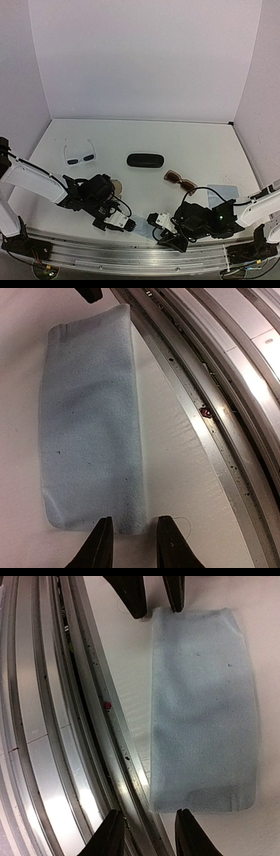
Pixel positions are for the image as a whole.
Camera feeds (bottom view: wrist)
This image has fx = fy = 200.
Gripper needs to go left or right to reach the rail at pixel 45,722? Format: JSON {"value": "left"}
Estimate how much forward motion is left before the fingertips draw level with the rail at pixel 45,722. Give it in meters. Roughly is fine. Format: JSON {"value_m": 0.05}
